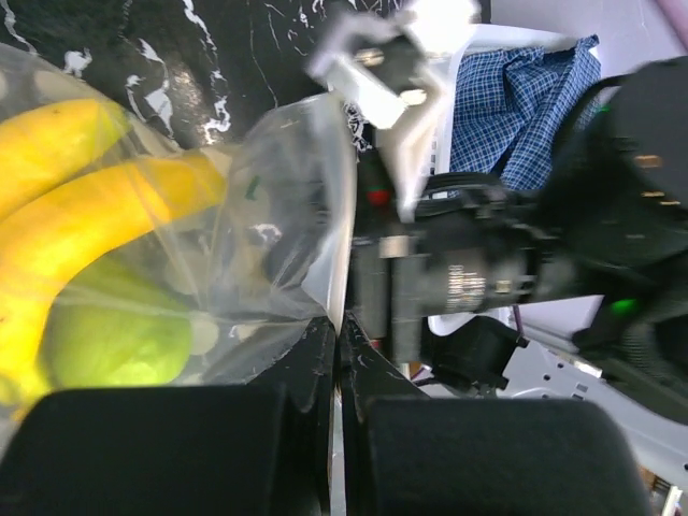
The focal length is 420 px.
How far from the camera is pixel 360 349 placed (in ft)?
0.349

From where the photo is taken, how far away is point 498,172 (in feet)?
1.246

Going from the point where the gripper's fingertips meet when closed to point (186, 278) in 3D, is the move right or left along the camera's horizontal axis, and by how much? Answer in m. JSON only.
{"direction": "left", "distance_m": 0.098}

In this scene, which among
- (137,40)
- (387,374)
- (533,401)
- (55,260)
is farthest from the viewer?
(137,40)

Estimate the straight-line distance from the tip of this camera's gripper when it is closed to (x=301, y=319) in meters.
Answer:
0.026

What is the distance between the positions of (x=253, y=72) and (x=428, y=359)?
13.29 inches

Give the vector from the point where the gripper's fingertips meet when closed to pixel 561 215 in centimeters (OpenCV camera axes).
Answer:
(8.8, -3.8, 1.7)

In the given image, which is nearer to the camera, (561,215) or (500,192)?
(561,215)

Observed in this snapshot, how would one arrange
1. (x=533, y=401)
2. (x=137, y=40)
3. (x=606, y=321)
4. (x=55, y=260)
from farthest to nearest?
(x=137, y=40) → (x=55, y=260) → (x=606, y=321) → (x=533, y=401)

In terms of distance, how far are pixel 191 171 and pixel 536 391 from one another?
0.360 metres

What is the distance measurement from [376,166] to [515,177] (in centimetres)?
24.6

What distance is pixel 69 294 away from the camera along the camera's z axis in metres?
0.242

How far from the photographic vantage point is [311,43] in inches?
13.00

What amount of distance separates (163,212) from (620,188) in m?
0.229

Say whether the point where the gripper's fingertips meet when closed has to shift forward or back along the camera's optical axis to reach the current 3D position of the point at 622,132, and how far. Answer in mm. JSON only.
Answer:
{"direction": "back", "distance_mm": 22}

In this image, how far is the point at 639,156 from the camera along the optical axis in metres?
0.124

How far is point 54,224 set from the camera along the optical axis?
0.717ft

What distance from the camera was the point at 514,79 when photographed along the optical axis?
0.374 metres

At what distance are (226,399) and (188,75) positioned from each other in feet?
0.936

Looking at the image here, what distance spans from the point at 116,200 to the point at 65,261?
43 millimetres

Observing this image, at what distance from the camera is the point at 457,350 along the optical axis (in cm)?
44.3

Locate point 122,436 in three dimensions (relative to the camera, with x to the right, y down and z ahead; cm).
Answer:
(-1.7, 1.4, 3.2)

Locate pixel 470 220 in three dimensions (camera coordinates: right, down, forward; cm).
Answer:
(5.8, -1.9, 19.4)

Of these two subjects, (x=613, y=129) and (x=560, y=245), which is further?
(x=560, y=245)

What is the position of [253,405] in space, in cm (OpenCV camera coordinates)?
(-0.8, 1.2, 3.4)

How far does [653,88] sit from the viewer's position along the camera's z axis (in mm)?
130

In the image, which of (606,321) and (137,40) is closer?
(606,321)
